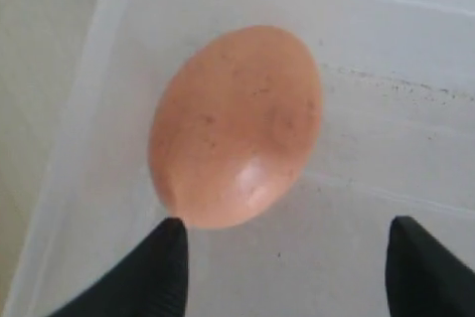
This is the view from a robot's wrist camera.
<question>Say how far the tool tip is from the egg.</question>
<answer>3 cm</answer>
